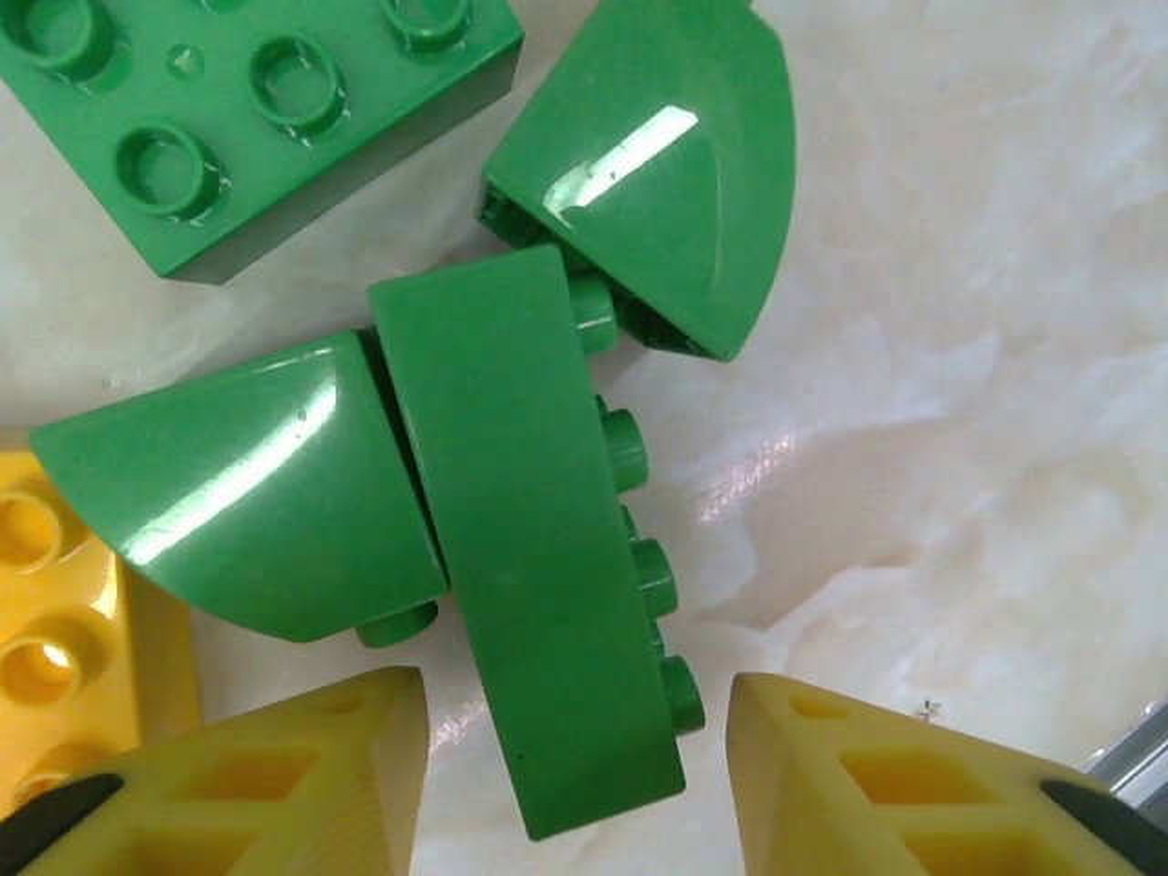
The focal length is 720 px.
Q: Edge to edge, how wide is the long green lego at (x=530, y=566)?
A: 19 millimeters.
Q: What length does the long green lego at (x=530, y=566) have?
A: 62 millimeters.
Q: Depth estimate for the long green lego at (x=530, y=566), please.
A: 74 millimeters.
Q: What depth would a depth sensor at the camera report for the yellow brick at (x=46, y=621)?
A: 79 millimeters.
